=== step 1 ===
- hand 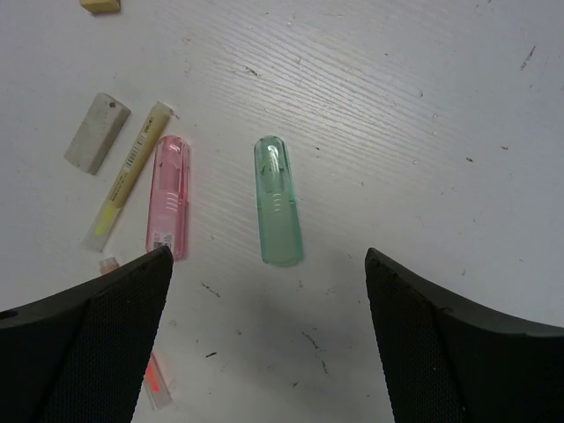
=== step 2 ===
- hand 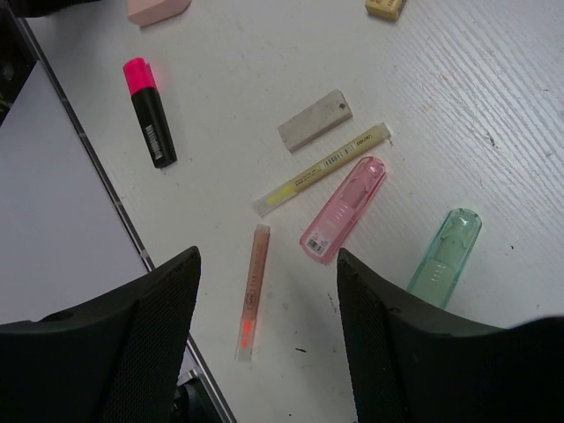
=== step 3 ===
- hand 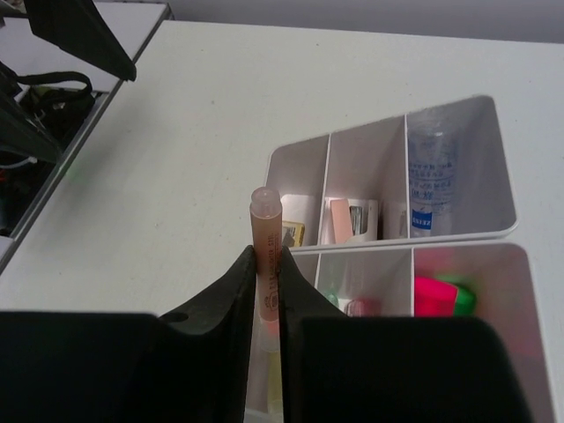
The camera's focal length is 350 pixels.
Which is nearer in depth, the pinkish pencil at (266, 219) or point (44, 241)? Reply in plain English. It looks like the pinkish pencil at (266, 219) is nearer.
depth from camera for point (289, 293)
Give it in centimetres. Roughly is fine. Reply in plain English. I'd say 10 cm.
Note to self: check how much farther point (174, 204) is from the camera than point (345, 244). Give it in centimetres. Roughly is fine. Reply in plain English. Around 15 cm, I think.
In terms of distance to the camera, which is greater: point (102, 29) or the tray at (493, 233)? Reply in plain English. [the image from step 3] Point (102, 29).
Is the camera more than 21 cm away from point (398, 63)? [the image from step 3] yes
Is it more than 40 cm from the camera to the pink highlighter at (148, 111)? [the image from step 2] no
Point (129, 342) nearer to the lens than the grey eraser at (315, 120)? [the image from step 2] yes
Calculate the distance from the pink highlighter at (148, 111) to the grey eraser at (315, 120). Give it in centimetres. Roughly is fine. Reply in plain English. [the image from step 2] Somewhere around 17 cm.
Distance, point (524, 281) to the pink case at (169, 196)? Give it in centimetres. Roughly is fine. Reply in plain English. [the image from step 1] They're about 24 cm apart.
